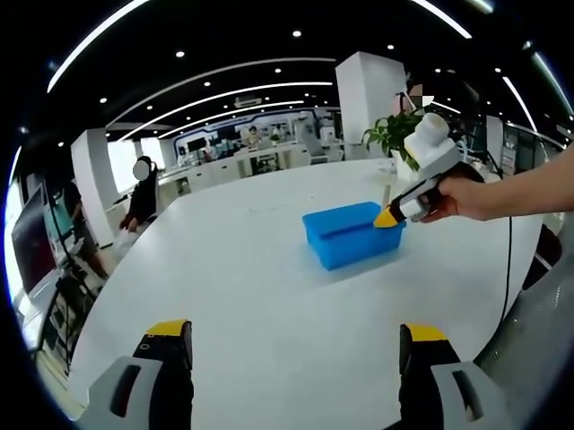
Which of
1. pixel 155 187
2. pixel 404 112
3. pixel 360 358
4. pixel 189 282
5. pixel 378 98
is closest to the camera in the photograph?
pixel 360 358

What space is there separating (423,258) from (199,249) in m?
0.49

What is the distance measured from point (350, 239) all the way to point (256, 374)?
22.8 centimetres

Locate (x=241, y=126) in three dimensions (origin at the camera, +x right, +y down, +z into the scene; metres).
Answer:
(-1.557, -2.962, 4.531)

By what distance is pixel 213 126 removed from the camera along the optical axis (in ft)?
14.63

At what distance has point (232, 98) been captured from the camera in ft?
13.18

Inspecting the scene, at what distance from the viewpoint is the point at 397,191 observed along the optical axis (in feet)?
1.95

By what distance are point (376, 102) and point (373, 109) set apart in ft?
0.49

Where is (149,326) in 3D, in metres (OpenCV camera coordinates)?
(-0.254, 0.161, 0.220)

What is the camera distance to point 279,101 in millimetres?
4456

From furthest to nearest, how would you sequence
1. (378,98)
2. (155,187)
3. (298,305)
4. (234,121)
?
(234,121), (378,98), (155,187), (298,305)

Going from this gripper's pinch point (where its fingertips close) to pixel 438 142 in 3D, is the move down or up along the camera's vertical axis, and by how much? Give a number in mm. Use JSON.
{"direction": "up", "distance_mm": 170}

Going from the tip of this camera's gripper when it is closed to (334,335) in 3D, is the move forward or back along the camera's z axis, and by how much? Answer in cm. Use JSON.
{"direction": "forward", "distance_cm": 8.8}

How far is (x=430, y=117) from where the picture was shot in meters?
0.16

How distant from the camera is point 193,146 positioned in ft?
13.41

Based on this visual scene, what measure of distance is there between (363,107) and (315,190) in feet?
8.76

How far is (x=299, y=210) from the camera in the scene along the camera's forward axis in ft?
1.74

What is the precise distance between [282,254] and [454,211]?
317 millimetres

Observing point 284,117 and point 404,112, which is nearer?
point 404,112

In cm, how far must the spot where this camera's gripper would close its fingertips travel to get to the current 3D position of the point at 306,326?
12.3

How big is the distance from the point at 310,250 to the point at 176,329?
30.1 cm

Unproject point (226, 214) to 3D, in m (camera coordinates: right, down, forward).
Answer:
(-0.233, -0.060, 0.591)

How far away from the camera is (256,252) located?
1.259 ft

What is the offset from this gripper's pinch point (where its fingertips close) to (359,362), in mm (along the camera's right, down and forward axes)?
(65, 86, 51)

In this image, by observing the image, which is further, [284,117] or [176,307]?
[284,117]

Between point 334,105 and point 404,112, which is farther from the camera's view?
point 334,105

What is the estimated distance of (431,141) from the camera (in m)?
0.17
